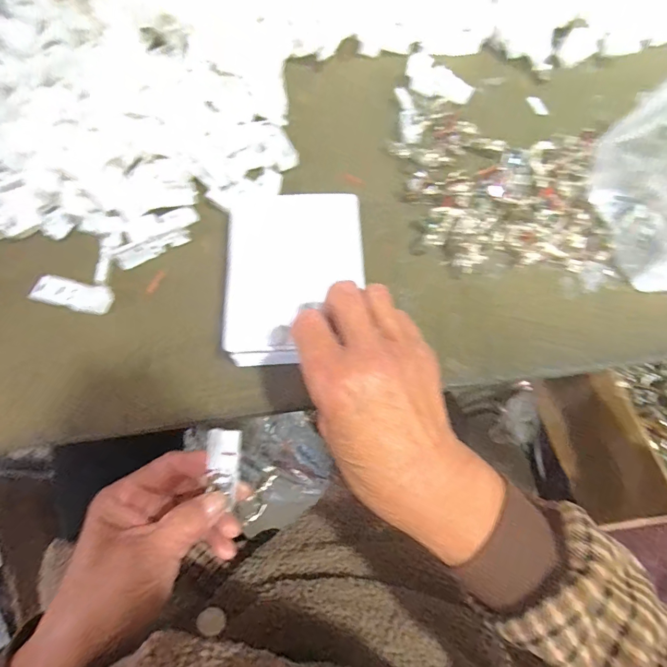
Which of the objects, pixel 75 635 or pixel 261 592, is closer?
pixel 75 635

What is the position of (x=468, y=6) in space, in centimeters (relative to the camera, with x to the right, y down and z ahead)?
(13.4, -32.3, 40.7)

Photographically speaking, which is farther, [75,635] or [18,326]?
[18,326]

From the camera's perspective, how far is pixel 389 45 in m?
0.410

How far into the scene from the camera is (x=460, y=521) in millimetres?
210

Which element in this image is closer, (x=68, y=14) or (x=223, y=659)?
(x=223, y=659)

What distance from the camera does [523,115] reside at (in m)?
0.392

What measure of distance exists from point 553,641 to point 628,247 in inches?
11.56

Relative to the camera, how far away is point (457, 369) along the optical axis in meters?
0.306

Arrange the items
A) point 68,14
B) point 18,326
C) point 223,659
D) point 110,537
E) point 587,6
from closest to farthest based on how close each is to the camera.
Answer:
point 223,659
point 110,537
point 18,326
point 68,14
point 587,6

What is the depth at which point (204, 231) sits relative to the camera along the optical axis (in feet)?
1.095

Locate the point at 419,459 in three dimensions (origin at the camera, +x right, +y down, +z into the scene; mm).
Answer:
(45, 65, 213)

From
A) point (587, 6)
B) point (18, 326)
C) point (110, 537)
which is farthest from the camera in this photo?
point (587, 6)

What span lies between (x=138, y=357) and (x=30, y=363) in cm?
7.9

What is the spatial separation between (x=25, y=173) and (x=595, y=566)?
459 millimetres

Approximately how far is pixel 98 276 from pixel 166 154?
11.7 centimetres

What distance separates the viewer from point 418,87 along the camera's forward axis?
38.6 cm

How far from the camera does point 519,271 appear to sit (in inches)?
13.03

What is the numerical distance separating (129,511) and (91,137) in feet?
0.914

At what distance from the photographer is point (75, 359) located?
30.1 centimetres

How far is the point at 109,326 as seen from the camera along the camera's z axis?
31.2 cm

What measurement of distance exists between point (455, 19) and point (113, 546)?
1.738 feet

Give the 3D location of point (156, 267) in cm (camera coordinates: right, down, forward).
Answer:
(-14.1, -5.3, 32.9)
